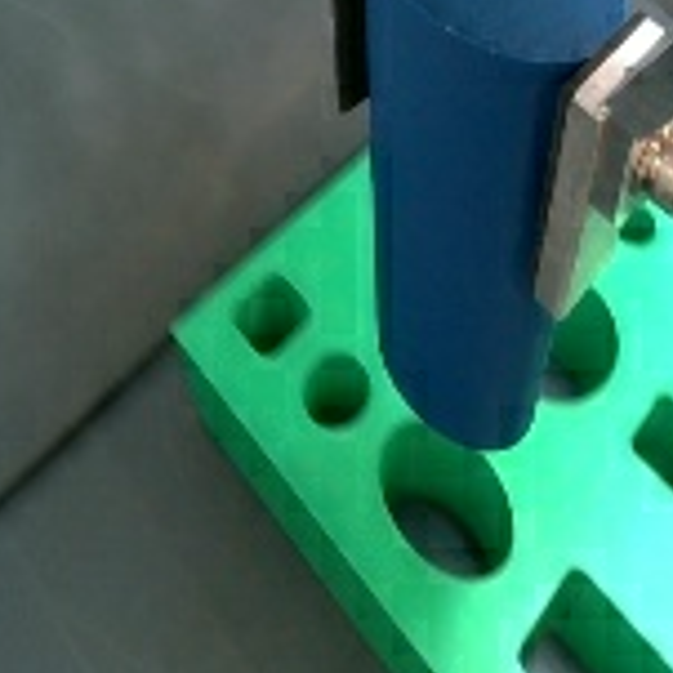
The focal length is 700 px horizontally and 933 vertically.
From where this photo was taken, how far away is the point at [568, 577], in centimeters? 24.2 cm.
